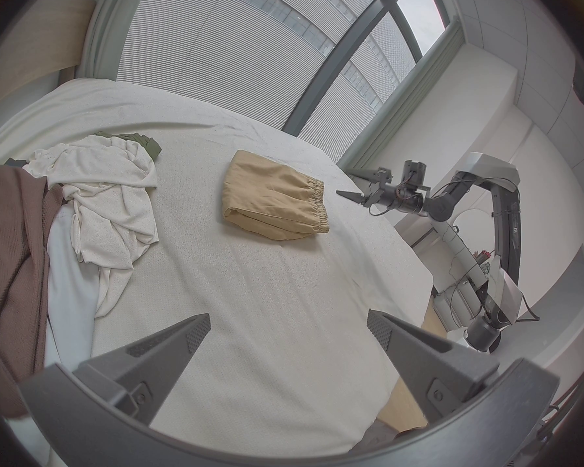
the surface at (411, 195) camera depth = 37 cm
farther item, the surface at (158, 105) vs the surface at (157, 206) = the surface at (158, 105)
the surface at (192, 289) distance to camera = 19 cm
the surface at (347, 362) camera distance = 23 cm
